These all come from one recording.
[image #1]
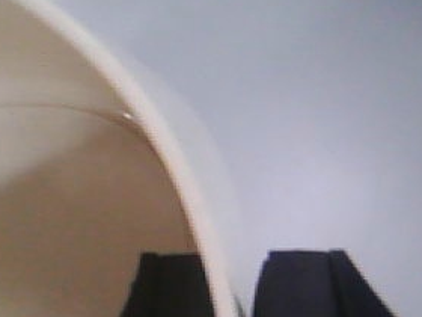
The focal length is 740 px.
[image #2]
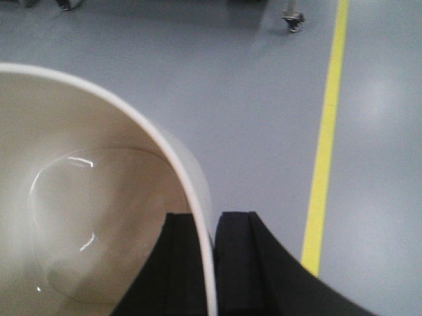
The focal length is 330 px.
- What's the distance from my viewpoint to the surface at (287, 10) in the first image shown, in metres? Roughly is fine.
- around 1.4 meters
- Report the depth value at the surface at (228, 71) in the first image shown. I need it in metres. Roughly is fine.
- around 1.4 meters
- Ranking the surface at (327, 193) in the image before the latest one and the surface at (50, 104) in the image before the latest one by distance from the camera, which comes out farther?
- the surface at (327, 193) in the image before the latest one
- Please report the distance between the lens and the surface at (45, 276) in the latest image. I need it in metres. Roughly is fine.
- around 0.2 meters
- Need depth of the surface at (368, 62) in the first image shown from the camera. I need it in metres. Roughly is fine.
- around 1.3 meters
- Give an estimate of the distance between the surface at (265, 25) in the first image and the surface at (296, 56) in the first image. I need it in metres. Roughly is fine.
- around 0.1 meters
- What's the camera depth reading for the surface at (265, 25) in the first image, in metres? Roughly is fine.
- around 1.4 meters
